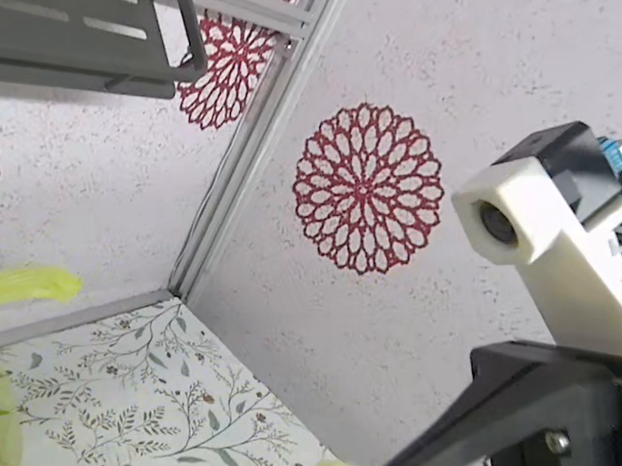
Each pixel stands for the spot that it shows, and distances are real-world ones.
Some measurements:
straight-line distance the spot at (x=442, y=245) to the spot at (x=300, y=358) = 0.263 m.
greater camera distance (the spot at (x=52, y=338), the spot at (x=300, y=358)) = The spot at (x=300, y=358).
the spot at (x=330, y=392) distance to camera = 0.895 m.
